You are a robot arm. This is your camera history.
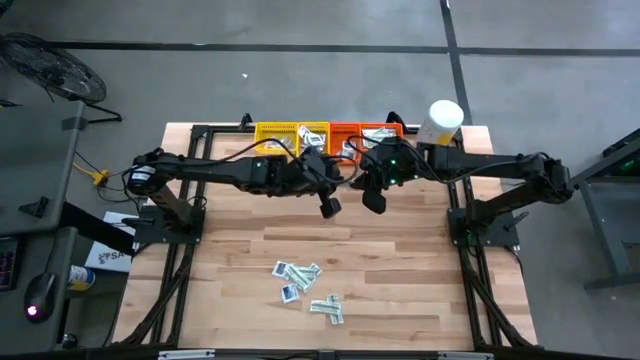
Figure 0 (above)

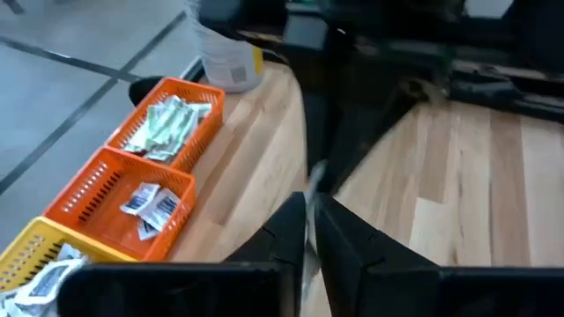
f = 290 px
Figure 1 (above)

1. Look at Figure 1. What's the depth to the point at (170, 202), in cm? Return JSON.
{"answer_cm": 38.3}
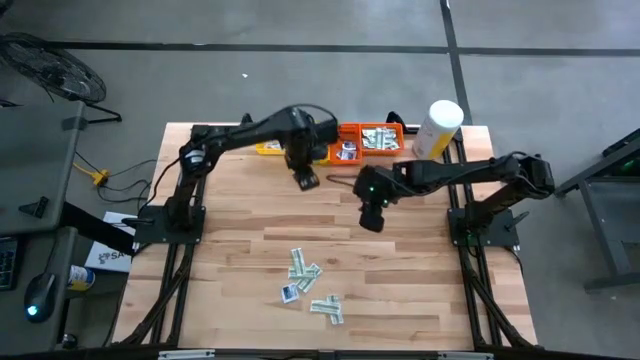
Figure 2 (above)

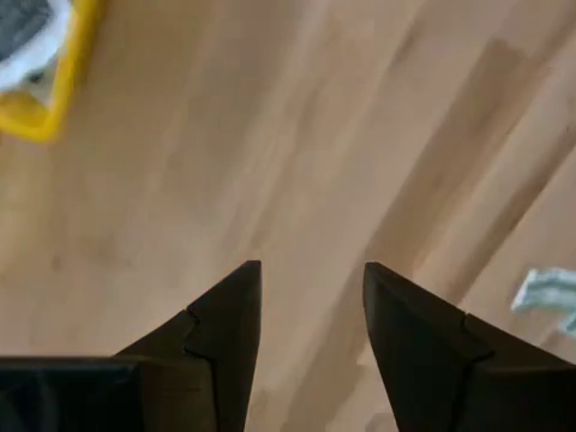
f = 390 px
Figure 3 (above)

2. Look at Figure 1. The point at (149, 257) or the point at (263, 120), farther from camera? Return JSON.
{"answer": "point at (263, 120)"}
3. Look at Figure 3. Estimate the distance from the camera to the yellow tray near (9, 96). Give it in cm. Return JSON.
{"answer_cm": 16.2}
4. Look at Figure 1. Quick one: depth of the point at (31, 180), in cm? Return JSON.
{"answer_cm": 144.3}
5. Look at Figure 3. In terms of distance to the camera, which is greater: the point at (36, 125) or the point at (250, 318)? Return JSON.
{"answer": "point at (36, 125)"}
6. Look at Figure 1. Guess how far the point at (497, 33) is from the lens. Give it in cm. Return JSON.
{"answer_cm": 9.9}
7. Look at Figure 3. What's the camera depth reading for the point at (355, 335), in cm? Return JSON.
{"answer_cm": 27.6}
